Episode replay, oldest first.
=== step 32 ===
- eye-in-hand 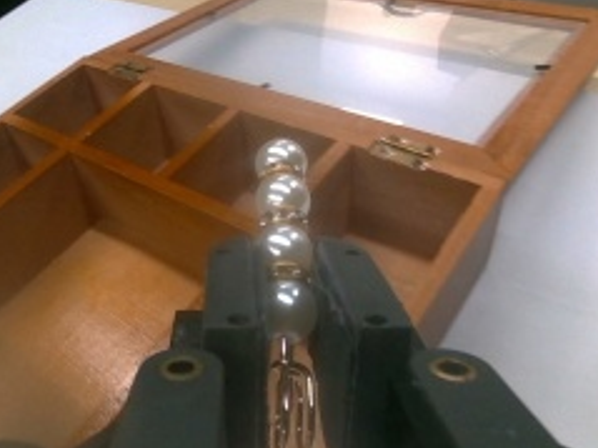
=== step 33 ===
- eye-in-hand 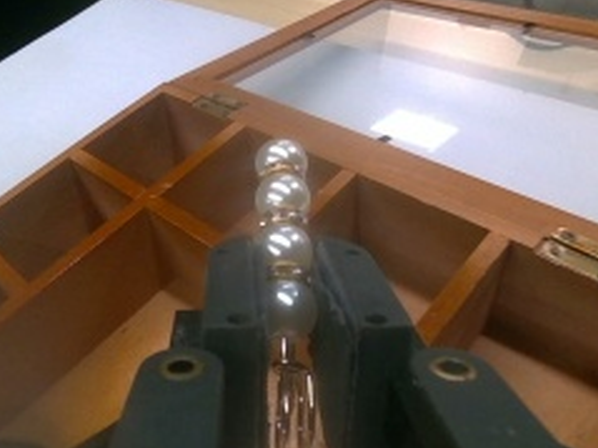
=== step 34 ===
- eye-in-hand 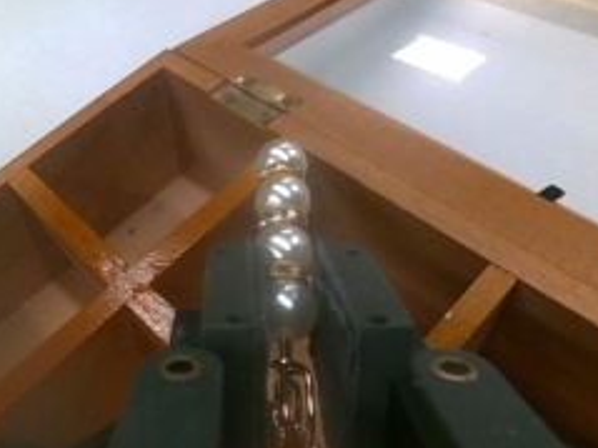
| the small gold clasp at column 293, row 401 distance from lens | 0.083 m |
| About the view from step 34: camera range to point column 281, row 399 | 0.083 m |
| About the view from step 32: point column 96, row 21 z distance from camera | 0.478 m |
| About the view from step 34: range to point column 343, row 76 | 0.239 m |
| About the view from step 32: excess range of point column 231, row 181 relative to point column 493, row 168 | 0.056 m |
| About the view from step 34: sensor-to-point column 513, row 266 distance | 0.124 m |
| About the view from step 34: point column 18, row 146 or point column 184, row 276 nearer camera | point column 184, row 276 |
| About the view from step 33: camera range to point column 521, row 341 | 0.211 m |
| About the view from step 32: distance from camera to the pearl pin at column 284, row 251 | 0.086 m |
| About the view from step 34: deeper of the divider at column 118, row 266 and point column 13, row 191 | point column 13, row 191 |
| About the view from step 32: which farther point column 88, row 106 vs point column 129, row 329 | point column 88, row 106 |
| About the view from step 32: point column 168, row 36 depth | 0.359 m |
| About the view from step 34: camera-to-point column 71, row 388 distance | 0.127 m |
